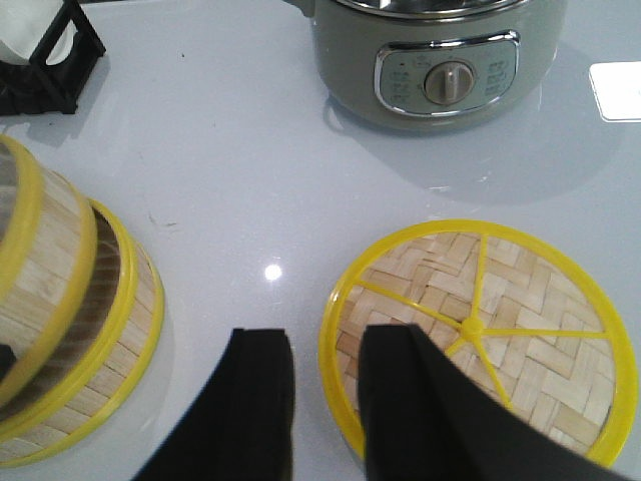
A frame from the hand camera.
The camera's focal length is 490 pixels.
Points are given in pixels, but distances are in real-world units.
- Judging from the image, how far is pixel (22, 209) from pixel (211, 63)? Round it.
- 15 inches
- Judging from the image, how far is pixel (499, 233) from pixel (438, 325)? Round it.
- 4 inches
- Judging from the image, how far is pixel (400, 401) from pixel (170, 146)? Round it.
- 20 inches
- For my depth test, please say which of pixel (170, 146) and pixel (438, 325) is the farther object.
- pixel (170, 146)
- Does pixel (211, 63) appear closer to the camera than pixel (22, 209) in this picture? Yes or no?
- no
- Camera-to-pixel (499, 233) range? Round it.
- 16 inches
